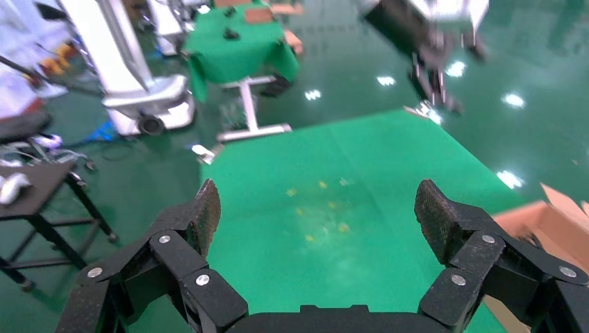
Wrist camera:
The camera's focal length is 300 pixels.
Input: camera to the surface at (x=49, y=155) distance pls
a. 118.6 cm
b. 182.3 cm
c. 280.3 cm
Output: b.
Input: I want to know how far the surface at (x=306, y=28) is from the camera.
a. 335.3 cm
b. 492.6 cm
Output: a.
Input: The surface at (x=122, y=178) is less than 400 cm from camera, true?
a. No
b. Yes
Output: b.
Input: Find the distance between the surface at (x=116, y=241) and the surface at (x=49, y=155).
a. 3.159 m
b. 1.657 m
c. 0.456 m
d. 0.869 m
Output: d.
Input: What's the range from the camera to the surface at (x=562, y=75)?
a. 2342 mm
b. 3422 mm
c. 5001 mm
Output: a.
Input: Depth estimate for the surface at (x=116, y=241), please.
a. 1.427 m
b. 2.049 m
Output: a.
